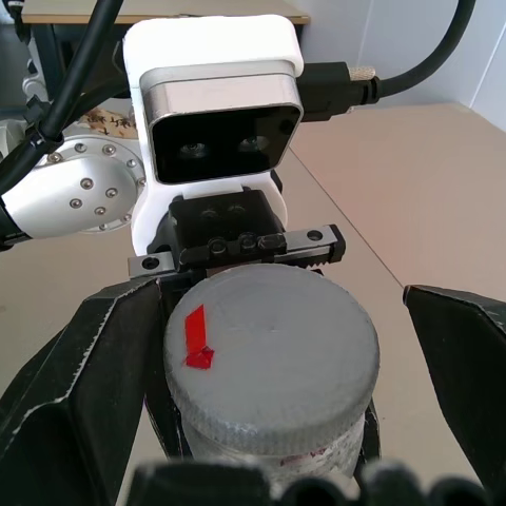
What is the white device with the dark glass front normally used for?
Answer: Capturing images or depth
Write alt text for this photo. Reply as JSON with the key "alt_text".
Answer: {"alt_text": "A jar with a grey lid marked with red tape, between black gripper fingers, with a white-housed camera and black cables behind it."}
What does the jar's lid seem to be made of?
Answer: It seems to be made of grey plastic.
What gripper opening do I need for the lid seen at (272,354)?
Answer: Approx. 4.4 centimeters.
